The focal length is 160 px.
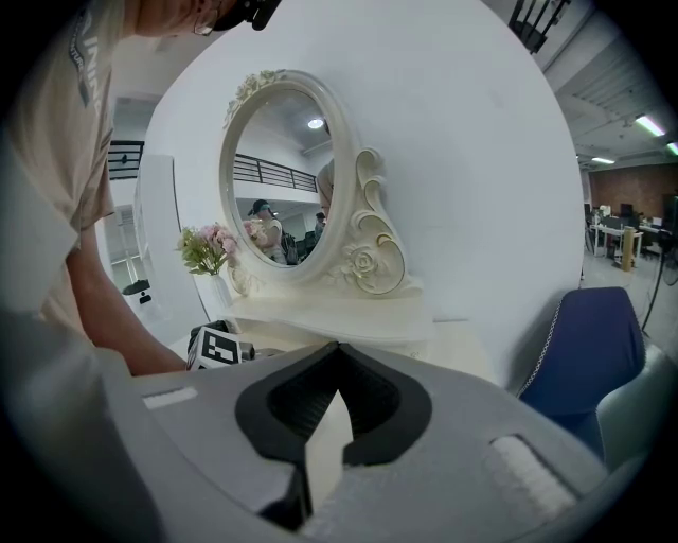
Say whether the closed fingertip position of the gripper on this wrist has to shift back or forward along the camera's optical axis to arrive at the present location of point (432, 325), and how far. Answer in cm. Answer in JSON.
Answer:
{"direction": "forward", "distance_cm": 12.8}

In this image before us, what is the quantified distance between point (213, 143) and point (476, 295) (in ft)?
3.450

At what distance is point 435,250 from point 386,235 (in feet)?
0.431

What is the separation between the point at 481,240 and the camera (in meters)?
0.287

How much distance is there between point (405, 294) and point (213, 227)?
0.614 metres

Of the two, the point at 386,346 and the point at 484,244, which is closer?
the point at 386,346

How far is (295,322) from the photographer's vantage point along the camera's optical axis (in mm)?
344

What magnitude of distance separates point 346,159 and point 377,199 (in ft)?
0.339

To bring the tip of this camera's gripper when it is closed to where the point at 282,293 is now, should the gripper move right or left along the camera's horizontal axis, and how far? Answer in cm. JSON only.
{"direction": "left", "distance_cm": 17.3}

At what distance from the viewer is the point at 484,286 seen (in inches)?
12.05

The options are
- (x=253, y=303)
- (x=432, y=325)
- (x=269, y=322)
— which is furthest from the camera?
(x=253, y=303)

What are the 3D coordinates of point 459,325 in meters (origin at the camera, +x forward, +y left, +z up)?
(0.318, -0.289, -0.143)

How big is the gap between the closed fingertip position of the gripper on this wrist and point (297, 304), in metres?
0.349

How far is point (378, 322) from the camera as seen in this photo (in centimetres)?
28.1

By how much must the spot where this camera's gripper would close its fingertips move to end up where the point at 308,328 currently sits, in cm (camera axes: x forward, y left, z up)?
(21.0, 5.5, -7.8)

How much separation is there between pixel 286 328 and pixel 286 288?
4.85 inches

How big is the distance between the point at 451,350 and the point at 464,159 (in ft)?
1.319

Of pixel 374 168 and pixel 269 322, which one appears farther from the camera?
pixel 269 322

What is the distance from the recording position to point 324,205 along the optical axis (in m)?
0.374

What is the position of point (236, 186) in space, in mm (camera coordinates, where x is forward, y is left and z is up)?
(505, 383, 298)

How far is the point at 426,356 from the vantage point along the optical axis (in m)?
0.233

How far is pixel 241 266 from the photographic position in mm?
535

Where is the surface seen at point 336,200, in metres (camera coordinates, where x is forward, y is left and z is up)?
(0.324, 0.005, 0.136)

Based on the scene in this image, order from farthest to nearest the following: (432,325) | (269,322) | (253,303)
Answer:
(253,303) → (269,322) → (432,325)

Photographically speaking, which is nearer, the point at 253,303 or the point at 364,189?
the point at 364,189

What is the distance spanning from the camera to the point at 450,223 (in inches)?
12.02

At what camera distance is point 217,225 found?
47.6 centimetres
